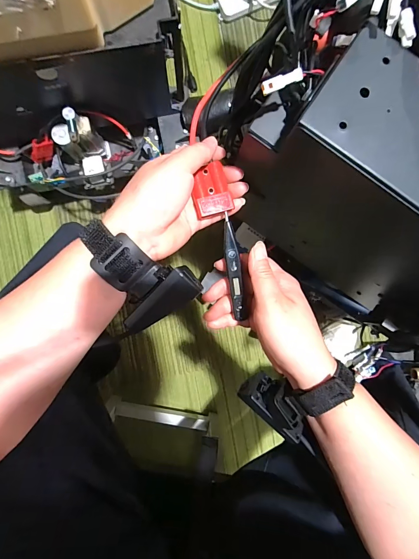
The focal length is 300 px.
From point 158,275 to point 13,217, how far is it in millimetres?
710

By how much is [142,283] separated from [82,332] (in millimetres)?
59

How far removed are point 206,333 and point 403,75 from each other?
669mm

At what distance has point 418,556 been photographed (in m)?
0.242

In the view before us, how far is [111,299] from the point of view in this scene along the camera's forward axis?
24.4 cm

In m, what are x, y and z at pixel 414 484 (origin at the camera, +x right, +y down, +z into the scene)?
(0.166, 0.166, 0.245)

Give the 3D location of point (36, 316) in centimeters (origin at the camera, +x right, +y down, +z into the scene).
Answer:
(-12.4, 2.6, 21.6)

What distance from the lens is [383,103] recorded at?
0.191 meters

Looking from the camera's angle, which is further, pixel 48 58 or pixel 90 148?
pixel 90 148

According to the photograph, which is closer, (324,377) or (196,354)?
(324,377)

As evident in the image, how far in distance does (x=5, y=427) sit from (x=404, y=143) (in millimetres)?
344

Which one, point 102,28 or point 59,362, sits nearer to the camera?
point 59,362

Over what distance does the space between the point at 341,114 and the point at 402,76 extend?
4.7cm

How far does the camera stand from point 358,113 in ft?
0.625

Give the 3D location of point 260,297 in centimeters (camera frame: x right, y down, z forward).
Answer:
(4.4, 1.6, 25.8)

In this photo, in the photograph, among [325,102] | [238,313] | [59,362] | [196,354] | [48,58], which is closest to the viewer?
[325,102]

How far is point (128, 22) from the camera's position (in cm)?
40.7

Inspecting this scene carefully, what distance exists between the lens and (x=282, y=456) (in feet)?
1.347

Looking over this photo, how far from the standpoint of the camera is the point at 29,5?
12.30 inches

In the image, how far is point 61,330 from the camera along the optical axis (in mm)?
222

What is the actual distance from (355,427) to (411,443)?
2.26 inches

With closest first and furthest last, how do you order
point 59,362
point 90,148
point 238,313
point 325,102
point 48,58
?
point 325,102 < point 59,362 < point 238,313 < point 48,58 < point 90,148

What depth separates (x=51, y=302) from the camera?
0.716 ft
